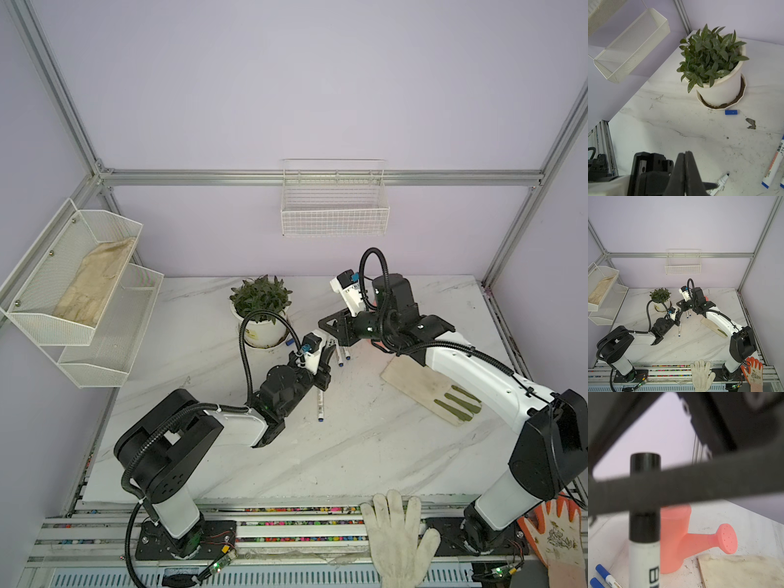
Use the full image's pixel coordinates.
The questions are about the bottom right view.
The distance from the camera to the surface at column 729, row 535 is 10.8 in.
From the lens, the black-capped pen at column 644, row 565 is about 2.5 in away.
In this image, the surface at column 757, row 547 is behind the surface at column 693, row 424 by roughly 14.7 in.
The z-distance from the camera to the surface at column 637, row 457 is 2.6 in.
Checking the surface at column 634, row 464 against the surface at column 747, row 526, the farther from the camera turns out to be the surface at column 747, row 526.
